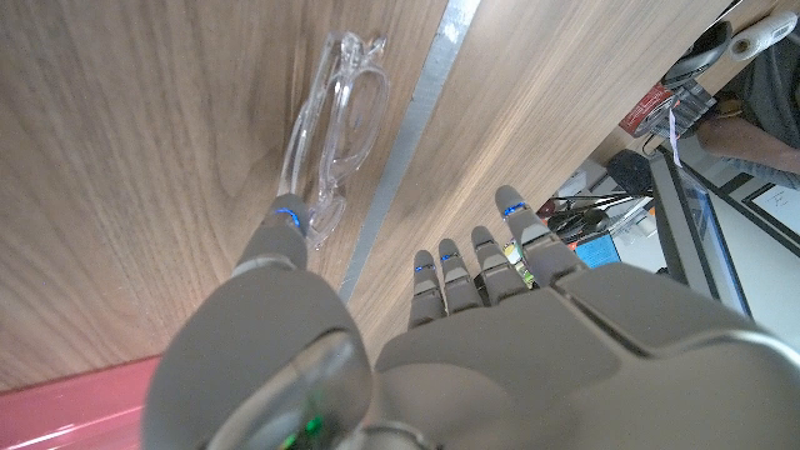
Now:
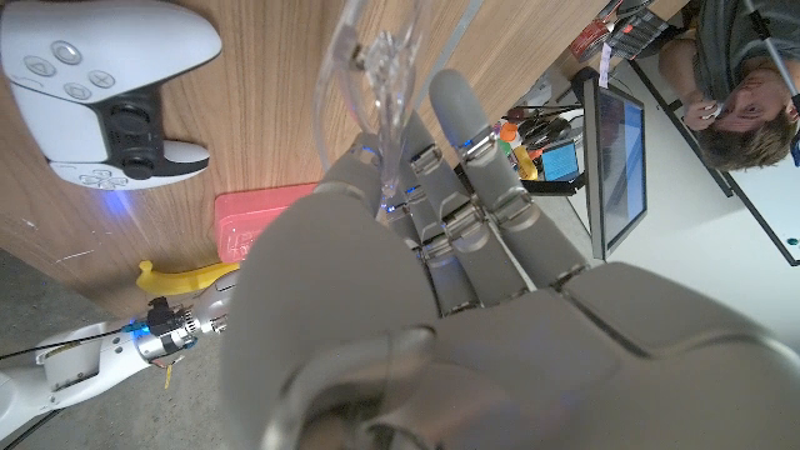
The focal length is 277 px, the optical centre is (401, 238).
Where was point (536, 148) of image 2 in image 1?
[569, 241]
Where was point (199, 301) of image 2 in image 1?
out of view
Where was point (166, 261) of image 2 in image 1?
out of view
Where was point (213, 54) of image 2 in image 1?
out of view
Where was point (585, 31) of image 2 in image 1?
[639, 97]
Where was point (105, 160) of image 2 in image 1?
out of view
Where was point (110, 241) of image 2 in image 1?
out of view
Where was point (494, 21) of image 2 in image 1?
[517, 40]
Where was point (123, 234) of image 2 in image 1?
out of view
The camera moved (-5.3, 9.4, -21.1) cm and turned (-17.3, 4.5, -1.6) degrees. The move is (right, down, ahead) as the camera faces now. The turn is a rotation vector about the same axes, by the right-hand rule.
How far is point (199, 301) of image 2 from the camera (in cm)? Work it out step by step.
Match in image 1: out of view, so can't triangulate
Estimated depth: about 43.0 cm
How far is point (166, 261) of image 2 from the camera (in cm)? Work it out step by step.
Match in image 1: out of view, so can't triangulate
Estimated depth: about 47.0 cm
